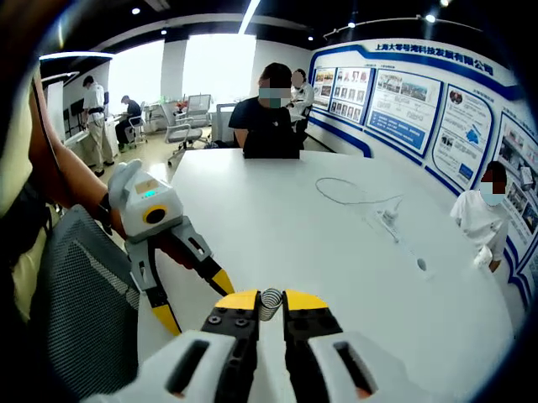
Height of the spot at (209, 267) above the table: 70 mm.
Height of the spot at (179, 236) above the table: 94 mm.
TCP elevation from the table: 130 mm.
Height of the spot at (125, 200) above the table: 162 mm.
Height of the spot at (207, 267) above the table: 70 mm.
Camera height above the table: 253 mm.
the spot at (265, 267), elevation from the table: 0 mm.
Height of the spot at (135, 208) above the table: 159 mm.
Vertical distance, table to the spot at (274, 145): 53 mm.
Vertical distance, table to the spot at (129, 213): 156 mm.
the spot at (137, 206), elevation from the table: 160 mm.
